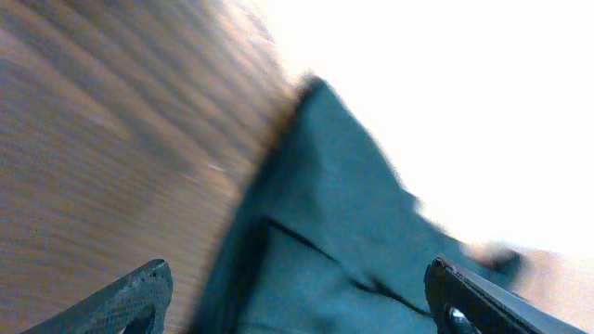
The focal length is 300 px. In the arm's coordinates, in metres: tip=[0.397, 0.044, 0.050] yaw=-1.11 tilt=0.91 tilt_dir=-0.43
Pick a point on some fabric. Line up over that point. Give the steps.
Fabric: pixel (332, 246)
Going straight down, the gripper lands at: (202, 245)
Offset right in the image ≈ 0.074 m
Offset up in the image ≈ -0.008 m
Image right, in the arm's axes = (cos(yaw), sin(yaw)) = (cos(-1.11), sin(-1.11)) = (0.445, -0.896)
Image up, in the arm's axes = (-sin(yaw), cos(yaw)) = (0.896, 0.445)
Move = offset right × image right + offset up × image up = 0.074 × (0.445, -0.896) + (-0.008) × (0.896, 0.445) = (0.026, -0.070) m
Goal = tip + move = (0.397, 0.044) + (0.026, -0.070) = (0.423, -0.026) m
Distance to move = √(0.026² + (-0.070)²) = 0.075 m
Already lined up (within 0.02 m)? 0.075 ≥ 0.02, so no
